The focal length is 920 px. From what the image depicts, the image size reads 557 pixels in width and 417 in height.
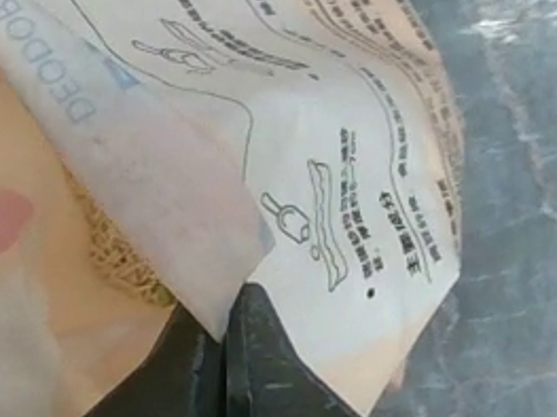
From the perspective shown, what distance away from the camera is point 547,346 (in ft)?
0.96

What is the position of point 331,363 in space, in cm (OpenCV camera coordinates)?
(0.9, 2.7, 16.0)

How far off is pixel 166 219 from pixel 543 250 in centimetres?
18.7

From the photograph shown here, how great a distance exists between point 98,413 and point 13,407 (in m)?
0.05

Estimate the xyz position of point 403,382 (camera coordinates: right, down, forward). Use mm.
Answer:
(40, 56, 301)

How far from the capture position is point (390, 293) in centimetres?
17.9

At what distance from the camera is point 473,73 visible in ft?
0.94

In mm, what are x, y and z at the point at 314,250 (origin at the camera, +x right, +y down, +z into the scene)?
(6, 7, 161)

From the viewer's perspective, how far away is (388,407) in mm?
302

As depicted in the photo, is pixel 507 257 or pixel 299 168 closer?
pixel 299 168

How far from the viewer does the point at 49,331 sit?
138 mm

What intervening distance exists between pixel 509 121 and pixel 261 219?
0.16 meters

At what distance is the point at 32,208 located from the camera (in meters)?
0.14

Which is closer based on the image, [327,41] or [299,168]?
[299,168]

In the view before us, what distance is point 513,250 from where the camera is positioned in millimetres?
291

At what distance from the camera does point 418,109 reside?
0.20 metres

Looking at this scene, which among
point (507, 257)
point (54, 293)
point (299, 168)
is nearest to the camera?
point (54, 293)

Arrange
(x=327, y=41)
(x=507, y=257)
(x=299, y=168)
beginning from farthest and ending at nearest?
(x=507, y=257) → (x=327, y=41) → (x=299, y=168)

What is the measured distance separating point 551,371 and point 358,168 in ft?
0.49

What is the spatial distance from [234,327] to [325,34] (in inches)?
3.86

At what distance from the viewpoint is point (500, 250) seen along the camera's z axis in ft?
0.96
